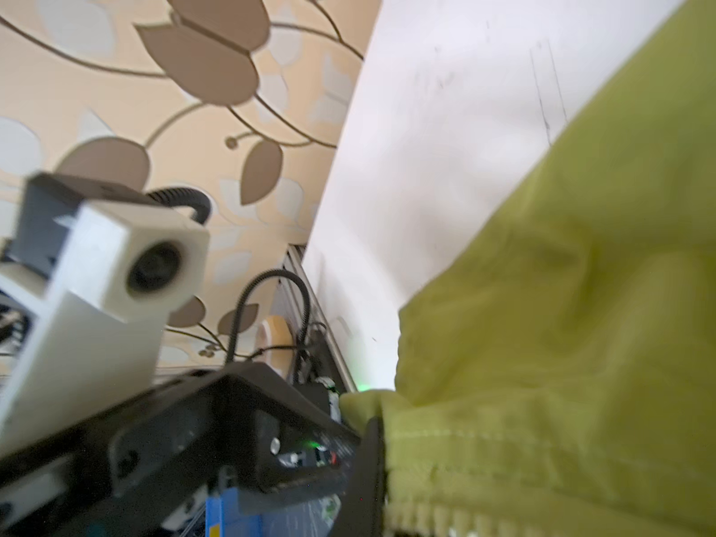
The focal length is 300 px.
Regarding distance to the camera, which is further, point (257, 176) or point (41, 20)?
point (257, 176)

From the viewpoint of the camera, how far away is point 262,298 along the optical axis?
0.623 m

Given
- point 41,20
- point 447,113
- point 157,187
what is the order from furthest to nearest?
1. point 157,187
2. point 41,20
3. point 447,113

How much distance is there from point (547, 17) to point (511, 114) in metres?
0.058

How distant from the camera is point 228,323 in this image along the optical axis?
0.629 meters

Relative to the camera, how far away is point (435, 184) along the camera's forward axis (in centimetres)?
25.5

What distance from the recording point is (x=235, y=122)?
45.7cm

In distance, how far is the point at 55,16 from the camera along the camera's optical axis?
0.352 m

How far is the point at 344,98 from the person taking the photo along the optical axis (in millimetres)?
493

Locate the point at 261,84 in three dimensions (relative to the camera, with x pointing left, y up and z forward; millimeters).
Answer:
(137, 250, 445)

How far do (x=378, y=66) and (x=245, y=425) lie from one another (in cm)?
38.4

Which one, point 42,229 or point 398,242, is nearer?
point 42,229

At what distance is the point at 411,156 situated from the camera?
0.289m

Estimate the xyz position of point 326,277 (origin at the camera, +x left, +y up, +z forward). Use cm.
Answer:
(4.2, -1.1, 43.1)

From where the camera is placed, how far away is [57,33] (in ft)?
1.177

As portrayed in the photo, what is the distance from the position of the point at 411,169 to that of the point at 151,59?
0.358 m

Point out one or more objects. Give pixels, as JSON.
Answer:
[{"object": "green fabric", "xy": [621, 326]}]

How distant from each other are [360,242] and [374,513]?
30.3cm
